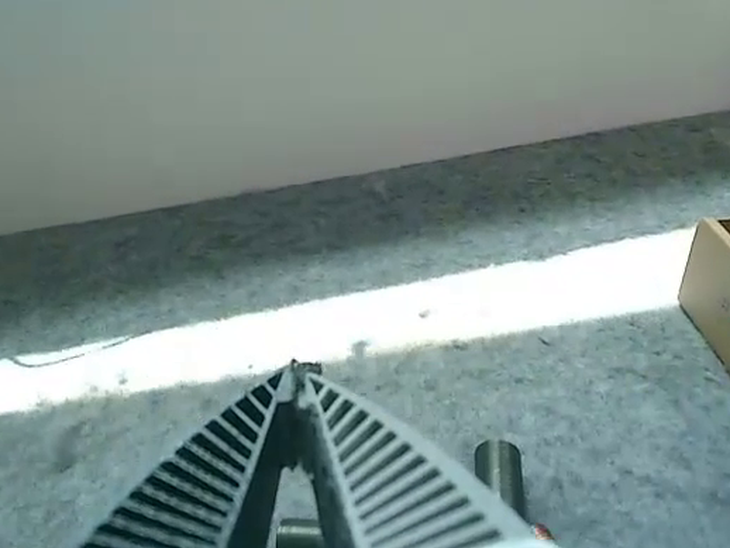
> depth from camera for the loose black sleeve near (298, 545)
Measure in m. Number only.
0.221
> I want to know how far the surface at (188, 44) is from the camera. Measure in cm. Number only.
40.4
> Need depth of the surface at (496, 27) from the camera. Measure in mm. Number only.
447
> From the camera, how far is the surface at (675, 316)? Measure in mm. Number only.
330
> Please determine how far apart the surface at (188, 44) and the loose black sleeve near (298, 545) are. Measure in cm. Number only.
31.7
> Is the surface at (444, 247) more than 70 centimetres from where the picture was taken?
no
